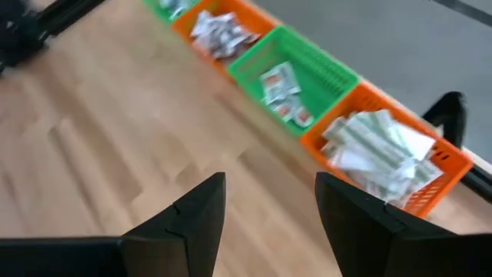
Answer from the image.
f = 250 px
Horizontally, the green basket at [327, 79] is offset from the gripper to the right.
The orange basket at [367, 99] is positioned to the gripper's right.
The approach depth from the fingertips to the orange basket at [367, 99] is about twenty-two centimetres.
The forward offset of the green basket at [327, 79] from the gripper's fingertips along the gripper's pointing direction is twenty-eight centimetres.
